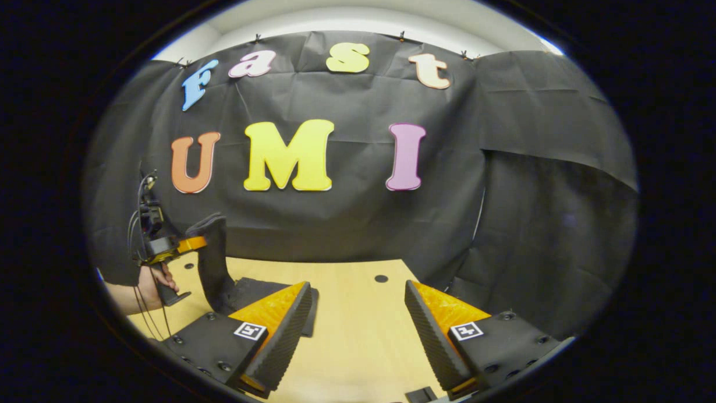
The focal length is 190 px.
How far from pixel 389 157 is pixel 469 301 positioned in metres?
1.04

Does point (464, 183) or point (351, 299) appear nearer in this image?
point (351, 299)

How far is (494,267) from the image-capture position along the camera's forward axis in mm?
756

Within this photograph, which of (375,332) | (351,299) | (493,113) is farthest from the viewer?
(493,113)

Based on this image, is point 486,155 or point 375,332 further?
point 486,155

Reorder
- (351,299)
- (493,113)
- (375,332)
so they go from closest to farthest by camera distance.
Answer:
1. (375,332)
2. (351,299)
3. (493,113)

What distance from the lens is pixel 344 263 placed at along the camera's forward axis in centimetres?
73.4

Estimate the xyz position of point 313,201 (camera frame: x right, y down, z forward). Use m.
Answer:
(-0.163, 0.001, 0.671)

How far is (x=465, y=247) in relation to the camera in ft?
2.79

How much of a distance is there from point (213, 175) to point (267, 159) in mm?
242

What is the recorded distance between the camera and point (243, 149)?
2.008 ft

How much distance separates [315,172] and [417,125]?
0.48m

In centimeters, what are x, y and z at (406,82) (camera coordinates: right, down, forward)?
(21.9, -62.5, 68.4)

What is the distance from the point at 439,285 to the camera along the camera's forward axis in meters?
0.86

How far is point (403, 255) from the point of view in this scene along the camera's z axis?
77.9 cm

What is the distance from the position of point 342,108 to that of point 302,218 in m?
0.51

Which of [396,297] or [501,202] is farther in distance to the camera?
[501,202]

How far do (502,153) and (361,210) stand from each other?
81.6cm

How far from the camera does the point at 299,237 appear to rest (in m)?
0.69

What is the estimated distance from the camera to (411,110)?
702 mm

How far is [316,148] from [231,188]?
1.247ft

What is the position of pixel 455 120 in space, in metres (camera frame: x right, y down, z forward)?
(0.472, -0.451, 0.746)

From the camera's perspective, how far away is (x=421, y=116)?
2.320 feet
